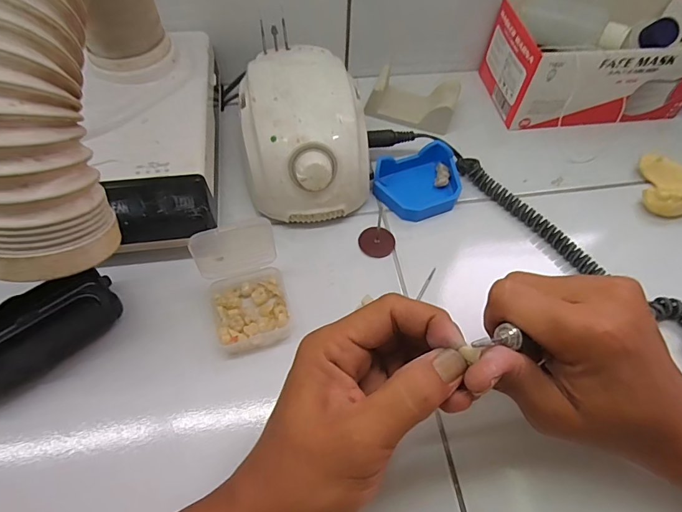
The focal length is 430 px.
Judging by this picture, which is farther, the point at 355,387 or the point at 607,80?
the point at 607,80

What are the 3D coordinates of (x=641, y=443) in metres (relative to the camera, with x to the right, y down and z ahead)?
(0.158, 0.098, 0.217)

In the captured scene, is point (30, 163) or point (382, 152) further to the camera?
point (382, 152)

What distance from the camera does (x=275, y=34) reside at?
0.360m

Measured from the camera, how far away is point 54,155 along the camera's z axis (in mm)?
194

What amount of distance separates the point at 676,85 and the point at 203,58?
0.467 meters

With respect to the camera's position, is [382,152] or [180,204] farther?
[382,152]

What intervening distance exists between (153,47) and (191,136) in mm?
86

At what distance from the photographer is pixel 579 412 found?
213 millimetres

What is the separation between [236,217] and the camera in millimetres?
369

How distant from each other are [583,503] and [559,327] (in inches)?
5.52

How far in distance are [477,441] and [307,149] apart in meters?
0.241

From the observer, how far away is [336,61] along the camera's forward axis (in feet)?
1.215

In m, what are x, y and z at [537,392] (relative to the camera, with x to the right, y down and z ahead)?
(0.101, 0.070, 0.214)

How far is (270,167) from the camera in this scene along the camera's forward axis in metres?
0.332

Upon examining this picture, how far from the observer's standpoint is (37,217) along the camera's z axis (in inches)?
7.74

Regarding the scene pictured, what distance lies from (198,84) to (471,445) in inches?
13.75

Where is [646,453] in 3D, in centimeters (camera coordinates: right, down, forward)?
(16.2, 10.5, 22.0)

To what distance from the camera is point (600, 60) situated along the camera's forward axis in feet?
1.247

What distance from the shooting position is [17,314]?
0.310 metres

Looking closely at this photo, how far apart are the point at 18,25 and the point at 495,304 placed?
0.818 feet

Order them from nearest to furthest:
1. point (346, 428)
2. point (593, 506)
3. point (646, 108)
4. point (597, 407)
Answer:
point (346, 428) < point (597, 407) < point (593, 506) < point (646, 108)

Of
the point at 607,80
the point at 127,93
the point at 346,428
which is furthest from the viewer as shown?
the point at 607,80
